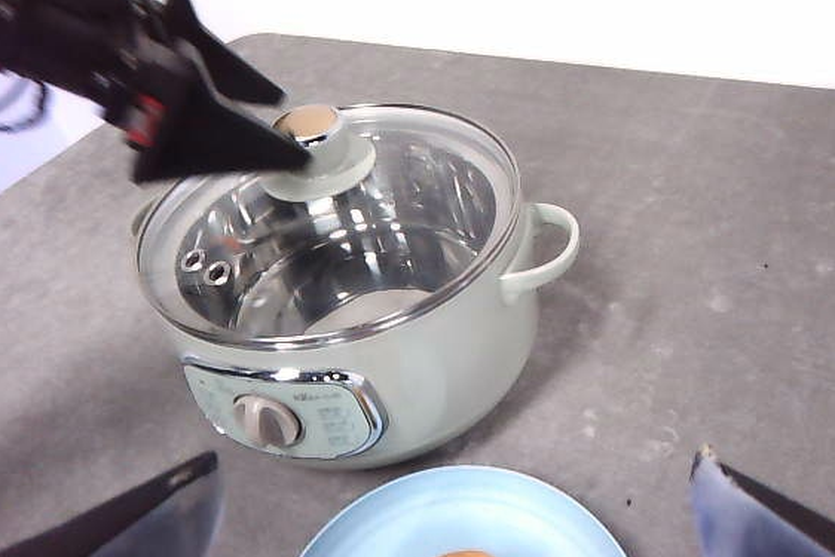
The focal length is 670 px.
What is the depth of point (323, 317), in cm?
52.1
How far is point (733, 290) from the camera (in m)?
0.507
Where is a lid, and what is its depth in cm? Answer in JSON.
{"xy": [336, 250], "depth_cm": 51.0}
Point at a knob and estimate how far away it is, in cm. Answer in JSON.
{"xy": [266, 421], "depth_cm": 37.0}
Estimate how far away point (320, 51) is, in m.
0.913
